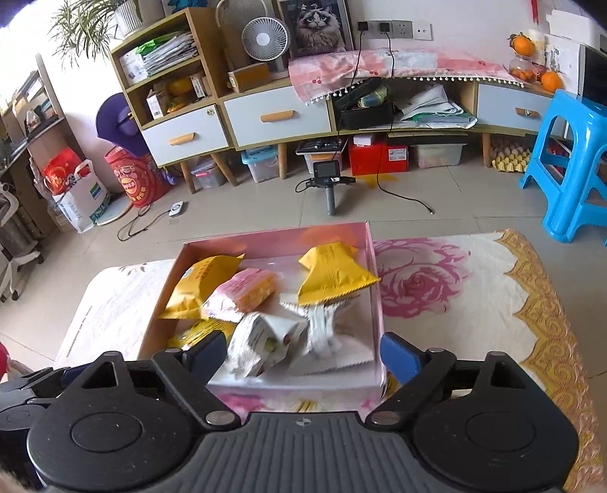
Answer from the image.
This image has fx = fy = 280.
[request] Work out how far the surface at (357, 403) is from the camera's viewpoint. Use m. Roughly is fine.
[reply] Looks like 0.23 m.
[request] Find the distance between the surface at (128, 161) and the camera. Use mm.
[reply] 1092 mm, roughly.
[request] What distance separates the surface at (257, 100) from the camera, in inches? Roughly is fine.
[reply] Around 33 in.
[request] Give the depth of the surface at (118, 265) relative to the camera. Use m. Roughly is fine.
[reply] The depth is 1.02 m.
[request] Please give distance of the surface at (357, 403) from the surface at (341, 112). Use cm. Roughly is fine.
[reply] About 91 cm, straight-line.
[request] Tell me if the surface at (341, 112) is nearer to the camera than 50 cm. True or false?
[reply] False.
